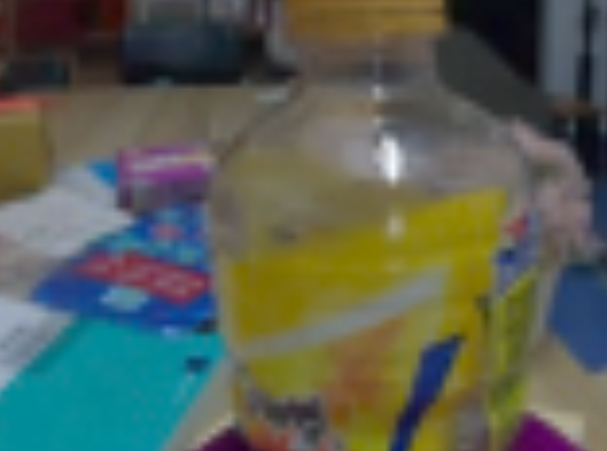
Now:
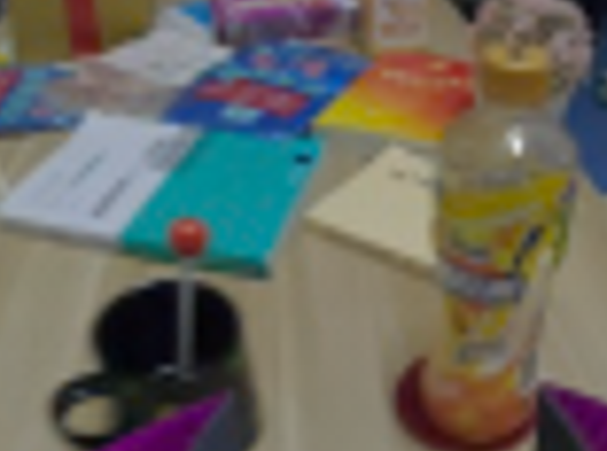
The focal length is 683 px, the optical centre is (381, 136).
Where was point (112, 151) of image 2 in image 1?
out of view
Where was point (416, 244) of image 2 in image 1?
out of view
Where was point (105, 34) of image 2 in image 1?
out of view
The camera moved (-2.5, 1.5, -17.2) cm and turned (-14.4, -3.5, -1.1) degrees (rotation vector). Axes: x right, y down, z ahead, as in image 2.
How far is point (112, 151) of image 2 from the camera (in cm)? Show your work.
In image 1: out of view, so can't triangulate
Estimated depth ≈ 63.0 cm
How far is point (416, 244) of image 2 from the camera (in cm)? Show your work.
In image 1: out of view, so can't triangulate
Estimated depth ≈ 51.4 cm
